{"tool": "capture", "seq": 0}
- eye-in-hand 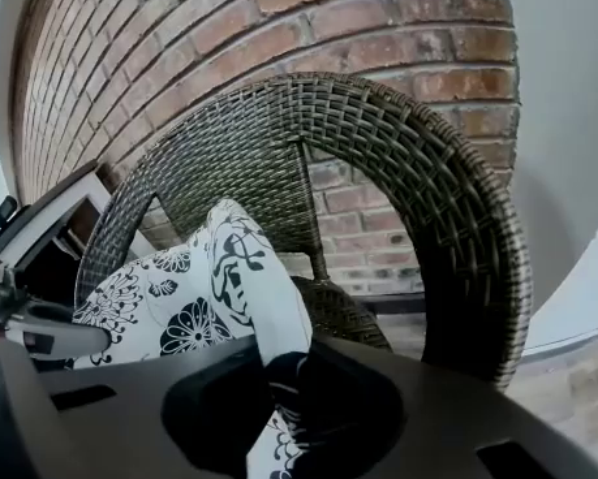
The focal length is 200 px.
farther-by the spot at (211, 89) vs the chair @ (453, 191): 17.3cm
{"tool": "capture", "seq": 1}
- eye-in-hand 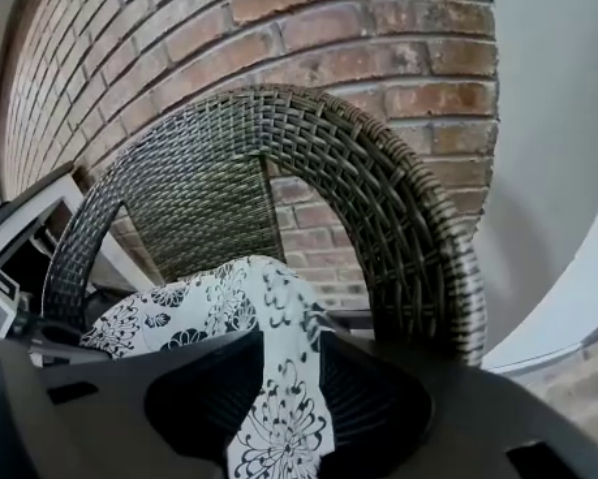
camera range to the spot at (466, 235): 7.3cm
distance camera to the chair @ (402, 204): 9.7cm
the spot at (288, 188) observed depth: 35.1cm
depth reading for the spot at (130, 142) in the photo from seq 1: 32.6cm
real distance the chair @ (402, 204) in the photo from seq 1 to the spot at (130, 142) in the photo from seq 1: 52.3cm
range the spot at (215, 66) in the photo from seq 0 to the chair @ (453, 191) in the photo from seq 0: 37.5cm
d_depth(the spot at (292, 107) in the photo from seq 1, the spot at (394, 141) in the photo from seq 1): 6.1cm
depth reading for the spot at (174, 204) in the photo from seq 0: 31.7cm
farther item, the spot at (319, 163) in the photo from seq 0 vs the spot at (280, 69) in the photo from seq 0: The spot at (319, 163) in the photo from seq 0
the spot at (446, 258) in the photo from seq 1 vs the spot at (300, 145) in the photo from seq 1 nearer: The spot at (446, 258) in the photo from seq 1
